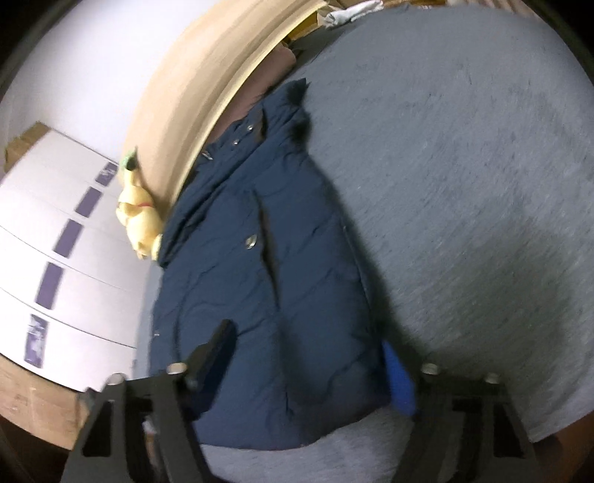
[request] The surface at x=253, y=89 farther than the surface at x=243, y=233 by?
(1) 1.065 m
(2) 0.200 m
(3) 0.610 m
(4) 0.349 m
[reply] (4) 0.349 m
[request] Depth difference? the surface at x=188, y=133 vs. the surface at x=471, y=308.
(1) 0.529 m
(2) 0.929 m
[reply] (1) 0.529 m
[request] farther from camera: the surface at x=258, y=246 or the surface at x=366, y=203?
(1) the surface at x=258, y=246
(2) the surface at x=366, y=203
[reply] (1) the surface at x=258, y=246
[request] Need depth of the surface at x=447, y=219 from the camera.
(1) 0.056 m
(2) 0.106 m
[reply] (2) 0.106 m
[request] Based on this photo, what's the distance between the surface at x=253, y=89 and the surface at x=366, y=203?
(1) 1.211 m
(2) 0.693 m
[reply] (2) 0.693 m
